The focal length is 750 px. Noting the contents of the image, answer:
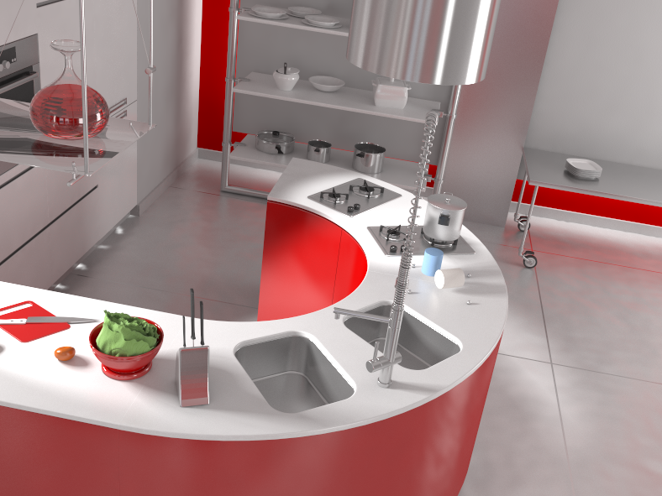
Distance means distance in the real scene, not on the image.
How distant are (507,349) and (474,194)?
181 cm

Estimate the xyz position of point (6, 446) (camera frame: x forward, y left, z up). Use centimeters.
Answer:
(233, 100, -61)

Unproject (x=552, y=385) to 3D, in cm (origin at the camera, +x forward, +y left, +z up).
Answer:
(412, -123, -76)

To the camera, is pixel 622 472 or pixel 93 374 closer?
pixel 93 374

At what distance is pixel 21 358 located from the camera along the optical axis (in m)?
2.43

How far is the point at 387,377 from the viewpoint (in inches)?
97.9

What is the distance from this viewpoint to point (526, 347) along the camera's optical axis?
4.43 m

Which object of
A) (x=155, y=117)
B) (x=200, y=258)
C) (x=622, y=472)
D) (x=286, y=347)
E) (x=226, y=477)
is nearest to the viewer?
(x=226, y=477)

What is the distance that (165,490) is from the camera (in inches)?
91.0

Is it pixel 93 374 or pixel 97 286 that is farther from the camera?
pixel 97 286

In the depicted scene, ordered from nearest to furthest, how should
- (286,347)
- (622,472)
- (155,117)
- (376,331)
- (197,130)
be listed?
1. (286,347)
2. (376,331)
3. (622,472)
4. (155,117)
5. (197,130)

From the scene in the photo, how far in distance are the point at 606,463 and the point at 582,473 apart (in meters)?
0.16

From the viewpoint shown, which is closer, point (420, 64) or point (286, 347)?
point (286, 347)

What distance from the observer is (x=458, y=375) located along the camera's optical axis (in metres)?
2.61

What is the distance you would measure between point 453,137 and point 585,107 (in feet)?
3.27

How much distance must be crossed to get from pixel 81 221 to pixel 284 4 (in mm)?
2264

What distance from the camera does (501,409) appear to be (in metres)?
3.88

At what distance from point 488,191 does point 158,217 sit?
2536mm

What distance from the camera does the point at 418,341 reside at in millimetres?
2976

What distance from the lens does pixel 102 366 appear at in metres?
2.41

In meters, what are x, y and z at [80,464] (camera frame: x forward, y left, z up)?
(2.31, 0.76, -0.66)

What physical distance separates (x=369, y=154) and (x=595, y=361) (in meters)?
2.15

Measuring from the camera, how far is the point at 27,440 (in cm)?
230
